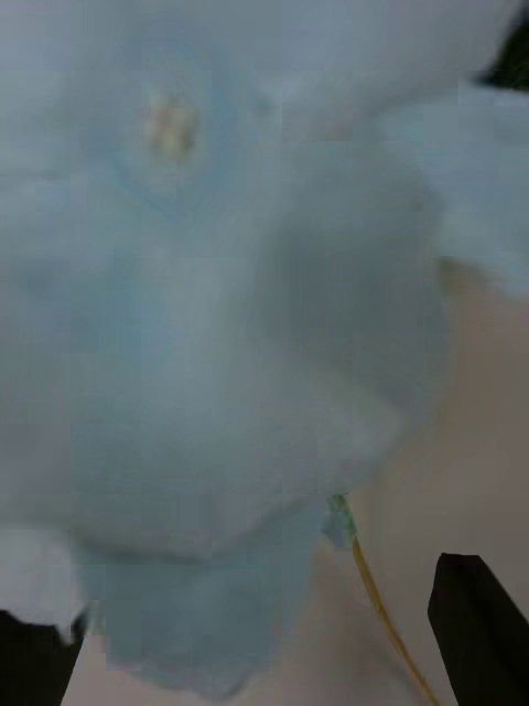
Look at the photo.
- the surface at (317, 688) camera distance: 141 mm
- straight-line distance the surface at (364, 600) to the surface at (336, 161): 145 mm
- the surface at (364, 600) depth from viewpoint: 140 mm
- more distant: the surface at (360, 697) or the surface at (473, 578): the surface at (360, 697)
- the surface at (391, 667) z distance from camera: 139 mm
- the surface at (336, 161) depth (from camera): 144 mm
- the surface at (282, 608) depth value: 143 mm
